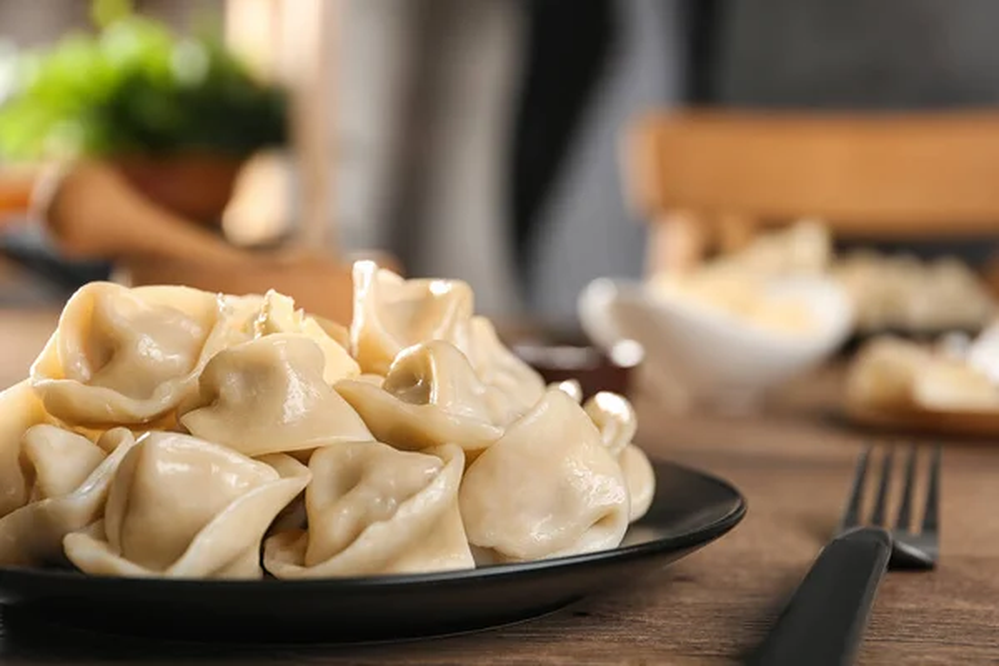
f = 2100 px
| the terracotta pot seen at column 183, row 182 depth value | 136.4 centimeters |
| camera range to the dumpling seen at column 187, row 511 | 43.5 centimeters |
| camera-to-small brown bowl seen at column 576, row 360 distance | 71.7 centimeters |
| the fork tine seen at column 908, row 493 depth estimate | 55.7 centimeters |
